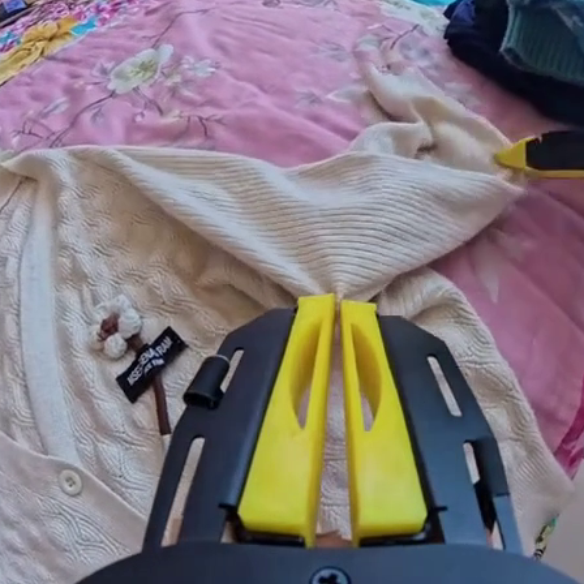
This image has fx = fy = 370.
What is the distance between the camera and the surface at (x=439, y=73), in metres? 0.401 metres
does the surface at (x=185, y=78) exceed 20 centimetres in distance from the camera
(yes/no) yes
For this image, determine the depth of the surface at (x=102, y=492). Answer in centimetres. 21.8 centimetres
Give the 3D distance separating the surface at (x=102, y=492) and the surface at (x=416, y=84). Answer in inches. 20.1 inches
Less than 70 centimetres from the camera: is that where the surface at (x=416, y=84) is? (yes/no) yes
